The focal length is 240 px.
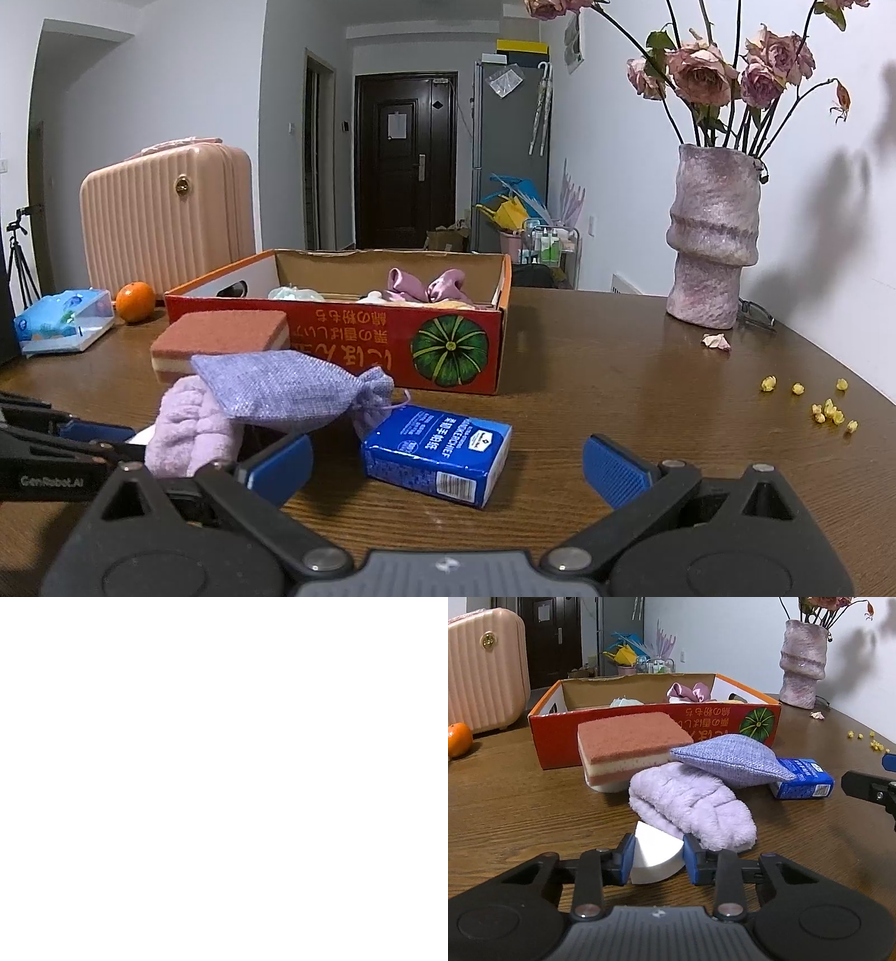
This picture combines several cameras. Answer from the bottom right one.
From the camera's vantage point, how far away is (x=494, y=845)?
0.547 feet

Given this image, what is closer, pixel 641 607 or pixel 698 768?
pixel 698 768

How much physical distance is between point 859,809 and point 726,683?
330mm

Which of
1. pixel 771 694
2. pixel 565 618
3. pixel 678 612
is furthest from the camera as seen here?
pixel 565 618

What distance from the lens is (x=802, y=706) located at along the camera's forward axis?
577mm

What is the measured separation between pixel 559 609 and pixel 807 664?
4.469 metres

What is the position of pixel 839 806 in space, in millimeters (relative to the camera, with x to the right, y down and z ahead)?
(195, 32, 235)

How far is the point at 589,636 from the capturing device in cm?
373.0

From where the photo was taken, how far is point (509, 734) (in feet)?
1.188

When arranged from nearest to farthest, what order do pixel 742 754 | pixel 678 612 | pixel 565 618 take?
pixel 742 754, pixel 678 612, pixel 565 618

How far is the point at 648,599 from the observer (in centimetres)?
221.0

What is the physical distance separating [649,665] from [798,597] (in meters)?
1.550

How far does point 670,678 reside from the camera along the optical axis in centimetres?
46.4

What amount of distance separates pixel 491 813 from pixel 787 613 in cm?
74.4

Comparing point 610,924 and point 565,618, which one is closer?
point 610,924

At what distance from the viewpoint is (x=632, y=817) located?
213mm

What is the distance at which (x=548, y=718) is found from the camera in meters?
0.235

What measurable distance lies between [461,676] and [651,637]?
2461mm

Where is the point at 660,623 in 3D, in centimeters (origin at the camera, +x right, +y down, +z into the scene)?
(-9.5, -150.5, 201.8)

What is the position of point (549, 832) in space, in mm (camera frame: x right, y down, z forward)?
(-105, 46, 189)

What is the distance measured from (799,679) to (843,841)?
51.0 centimetres

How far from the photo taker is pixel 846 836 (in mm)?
196

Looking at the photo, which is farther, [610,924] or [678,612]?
[678,612]
